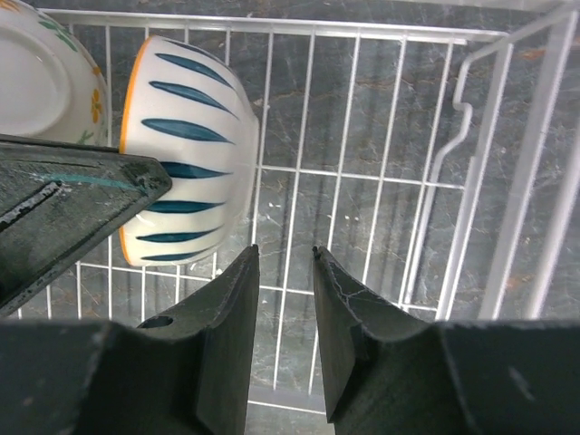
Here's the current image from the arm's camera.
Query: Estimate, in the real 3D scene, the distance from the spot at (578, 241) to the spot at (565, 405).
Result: The real-world distance between the spot at (578, 241) and the spot at (565, 405) is approximately 30.1 cm.
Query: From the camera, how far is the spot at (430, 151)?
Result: The spot at (430, 151) is at a depth of 25.8 cm.
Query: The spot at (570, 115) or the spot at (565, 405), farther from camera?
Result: Given the spot at (570, 115) and the spot at (565, 405), the farther one from the lens is the spot at (570, 115).
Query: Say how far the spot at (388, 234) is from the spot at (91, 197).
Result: From the spot at (388, 234) to the spot at (91, 197) it is 21.4 cm.
